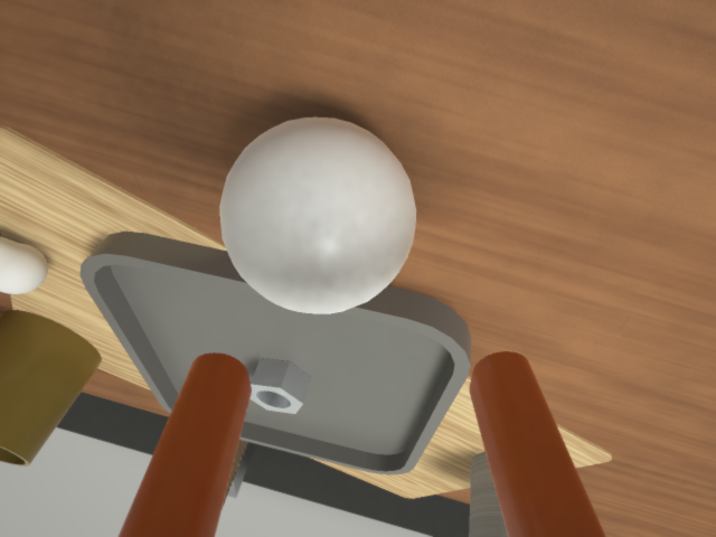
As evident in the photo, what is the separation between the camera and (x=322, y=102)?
0.501ft

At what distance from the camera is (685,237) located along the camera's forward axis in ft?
0.530

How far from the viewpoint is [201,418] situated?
8.3cm

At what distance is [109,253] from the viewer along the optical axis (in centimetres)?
21.7

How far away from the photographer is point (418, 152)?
159 mm

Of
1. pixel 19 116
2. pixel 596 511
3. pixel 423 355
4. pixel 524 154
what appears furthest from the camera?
pixel 596 511

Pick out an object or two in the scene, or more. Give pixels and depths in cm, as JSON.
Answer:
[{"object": "ball", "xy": [318, 215], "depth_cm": 11.5}, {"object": "tray", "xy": [346, 358], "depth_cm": 27.2}, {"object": "nut", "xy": [281, 383], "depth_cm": 28.0}]

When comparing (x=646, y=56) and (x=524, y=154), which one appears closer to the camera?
(x=646, y=56)

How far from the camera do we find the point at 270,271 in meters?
0.123

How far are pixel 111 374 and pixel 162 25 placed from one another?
35.2 cm

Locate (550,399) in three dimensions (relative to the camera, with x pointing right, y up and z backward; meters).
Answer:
(0.121, -0.083, -0.266)

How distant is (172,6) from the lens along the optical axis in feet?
0.456

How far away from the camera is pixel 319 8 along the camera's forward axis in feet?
0.427

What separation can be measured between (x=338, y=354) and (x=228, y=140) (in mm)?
150

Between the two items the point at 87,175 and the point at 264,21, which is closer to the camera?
the point at 264,21

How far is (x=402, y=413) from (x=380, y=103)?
23.5 cm

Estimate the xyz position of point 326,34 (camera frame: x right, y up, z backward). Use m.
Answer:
(-0.010, 0.075, -0.135)

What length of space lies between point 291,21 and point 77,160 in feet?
0.434
